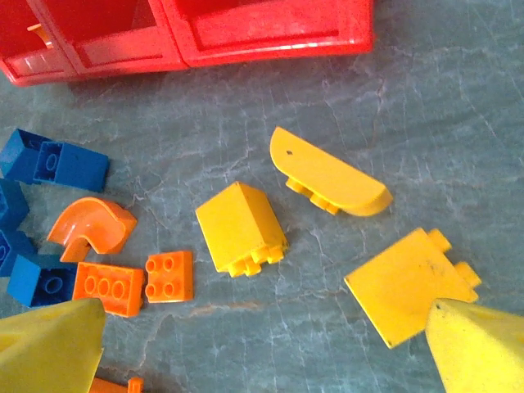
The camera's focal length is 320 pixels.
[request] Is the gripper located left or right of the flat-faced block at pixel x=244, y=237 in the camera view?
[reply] right
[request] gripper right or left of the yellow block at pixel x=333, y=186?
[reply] left
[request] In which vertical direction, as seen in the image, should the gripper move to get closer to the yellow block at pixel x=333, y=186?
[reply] up
